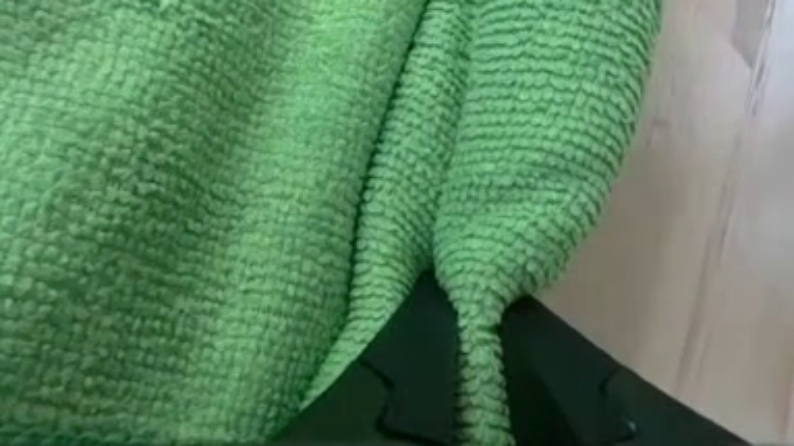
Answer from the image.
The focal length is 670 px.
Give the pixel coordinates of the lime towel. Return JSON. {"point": [473, 326]}
